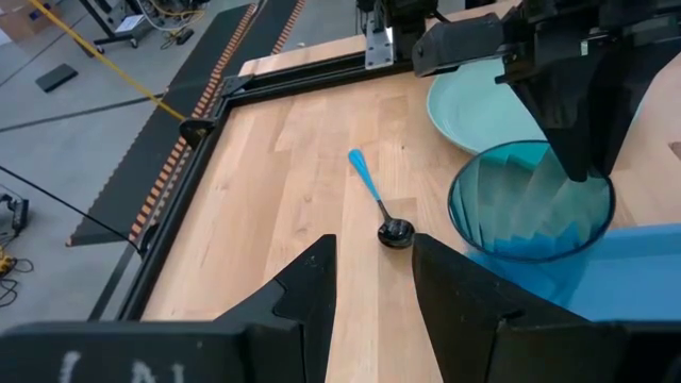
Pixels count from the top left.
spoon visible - yes
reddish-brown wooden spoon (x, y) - not in view
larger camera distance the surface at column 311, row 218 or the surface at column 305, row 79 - the surface at column 305, row 79
